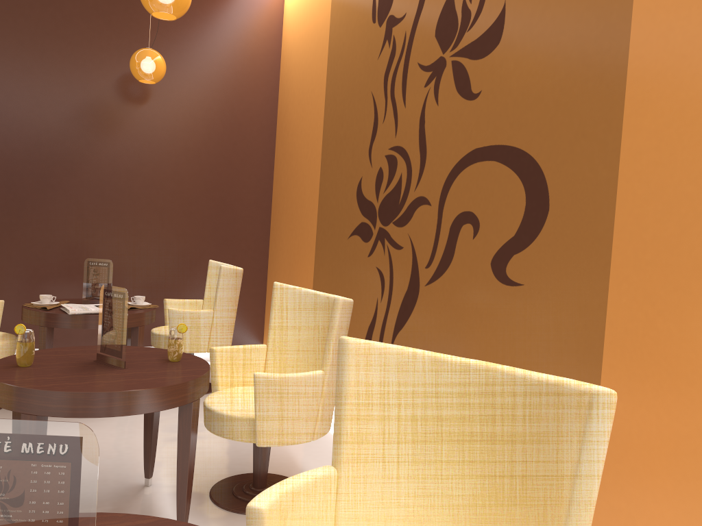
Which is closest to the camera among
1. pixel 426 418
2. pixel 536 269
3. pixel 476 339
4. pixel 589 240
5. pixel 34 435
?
pixel 34 435

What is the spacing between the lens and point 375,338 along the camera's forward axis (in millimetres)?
3712

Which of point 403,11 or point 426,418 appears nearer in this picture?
point 426,418

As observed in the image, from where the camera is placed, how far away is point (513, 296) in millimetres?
2472

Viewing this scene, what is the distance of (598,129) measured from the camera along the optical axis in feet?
6.82

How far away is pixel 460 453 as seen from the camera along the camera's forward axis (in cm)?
160

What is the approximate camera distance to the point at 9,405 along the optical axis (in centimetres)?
218

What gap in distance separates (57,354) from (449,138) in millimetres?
2086

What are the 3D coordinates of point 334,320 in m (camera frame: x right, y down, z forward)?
(-0.08, 0.26, 2.75)

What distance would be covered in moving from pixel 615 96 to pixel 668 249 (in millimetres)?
561

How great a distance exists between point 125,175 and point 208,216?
0.86 m

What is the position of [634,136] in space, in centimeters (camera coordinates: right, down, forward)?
(90, -40, 193)

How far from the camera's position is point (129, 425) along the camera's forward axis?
3.86 m

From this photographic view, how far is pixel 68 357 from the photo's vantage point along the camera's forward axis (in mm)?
2675

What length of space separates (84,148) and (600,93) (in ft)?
15.7

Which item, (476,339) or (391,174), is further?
(391,174)

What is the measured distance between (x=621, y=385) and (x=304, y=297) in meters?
1.75

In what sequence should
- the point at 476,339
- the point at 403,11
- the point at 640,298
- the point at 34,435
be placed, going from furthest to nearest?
the point at 403,11 > the point at 476,339 > the point at 640,298 > the point at 34,435

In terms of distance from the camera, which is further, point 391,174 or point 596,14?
point 391,174

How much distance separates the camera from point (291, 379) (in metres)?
2.64

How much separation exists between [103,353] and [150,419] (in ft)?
1.66

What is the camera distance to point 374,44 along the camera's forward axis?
12.9ft

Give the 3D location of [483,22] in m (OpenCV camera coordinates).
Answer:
(0.60, -1.09, 2.77)
